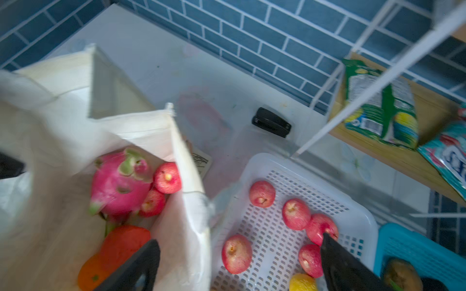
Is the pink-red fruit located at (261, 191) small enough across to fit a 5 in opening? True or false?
true
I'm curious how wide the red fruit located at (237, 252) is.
2.2 in
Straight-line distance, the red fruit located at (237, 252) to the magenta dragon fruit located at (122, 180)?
8.7 in
